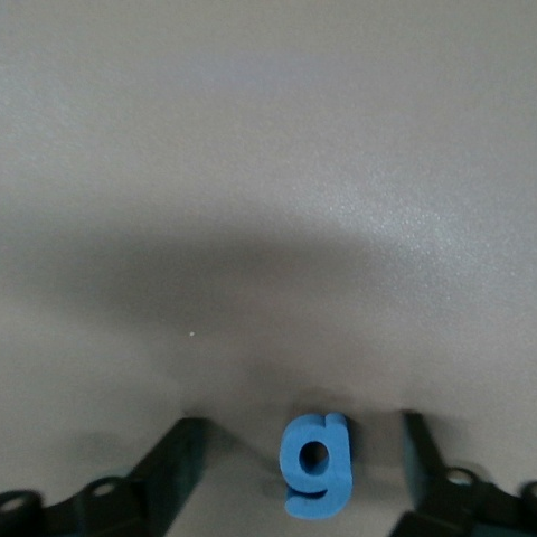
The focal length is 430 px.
Prompt: Tell me the distance from the camera to the blue letter near (319, 483). Answer in inches. Digits only.
Response: 5.6

Prompt: What horizontal-and-vertical displacement aligns the gripper with the blue letter near (319, 483)? Answer in inches.
Response: right 0.3; down 0.3

